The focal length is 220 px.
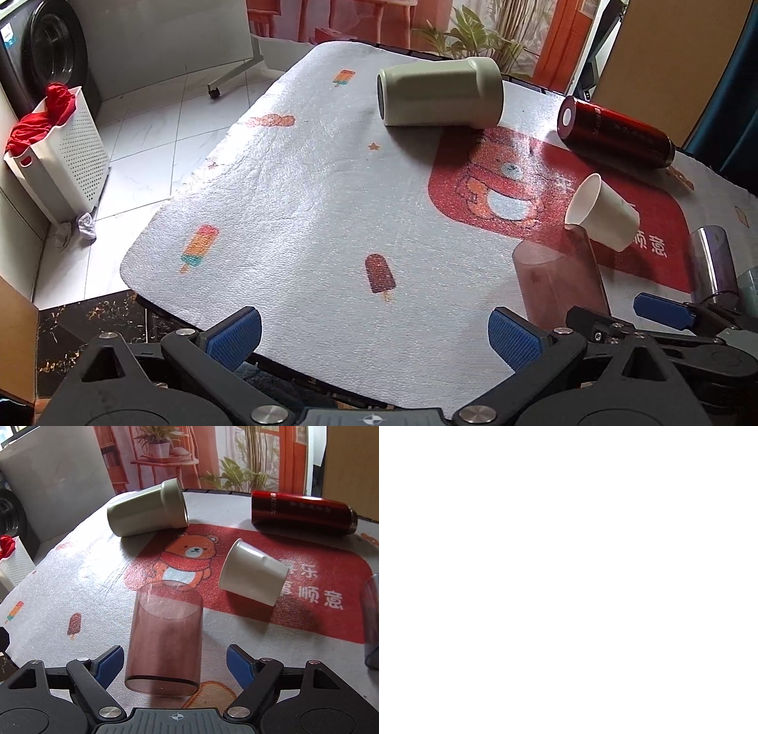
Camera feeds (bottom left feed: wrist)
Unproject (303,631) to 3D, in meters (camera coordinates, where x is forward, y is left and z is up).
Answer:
(0.213, -0.126, -0.055)

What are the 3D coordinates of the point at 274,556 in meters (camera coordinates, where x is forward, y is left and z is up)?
(0.307, -0.127, 0.036)

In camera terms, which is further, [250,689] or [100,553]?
[100,553]

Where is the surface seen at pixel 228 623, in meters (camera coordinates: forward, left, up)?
(0.237, -0.044, -0.048)

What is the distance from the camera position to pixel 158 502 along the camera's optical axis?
33.7 cm

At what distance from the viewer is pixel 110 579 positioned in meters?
0.319

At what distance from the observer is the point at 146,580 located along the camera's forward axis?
305mm

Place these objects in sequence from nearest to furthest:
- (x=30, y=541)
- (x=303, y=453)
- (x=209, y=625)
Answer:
(x=209, y=625) → (x=303, y=453) → (x=30, y=541)

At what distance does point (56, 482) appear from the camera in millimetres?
1372

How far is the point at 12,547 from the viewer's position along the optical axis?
925 mm

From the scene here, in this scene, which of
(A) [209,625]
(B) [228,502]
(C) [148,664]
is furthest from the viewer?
(B) [228,502]

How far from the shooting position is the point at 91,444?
127.1 centimetres

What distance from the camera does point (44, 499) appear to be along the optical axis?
1420 millimetres

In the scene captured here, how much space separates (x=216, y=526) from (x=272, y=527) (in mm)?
100

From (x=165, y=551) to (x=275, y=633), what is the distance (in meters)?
0.213

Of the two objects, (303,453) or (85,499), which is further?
(85,499)

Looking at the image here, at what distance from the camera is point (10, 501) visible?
3.817 ft

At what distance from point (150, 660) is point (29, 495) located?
1908 mm

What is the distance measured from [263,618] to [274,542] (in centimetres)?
15.1

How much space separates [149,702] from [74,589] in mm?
222

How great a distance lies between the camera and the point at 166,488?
0.335 meters

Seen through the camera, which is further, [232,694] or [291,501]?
[291,501]

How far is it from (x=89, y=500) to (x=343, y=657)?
185.1 cm
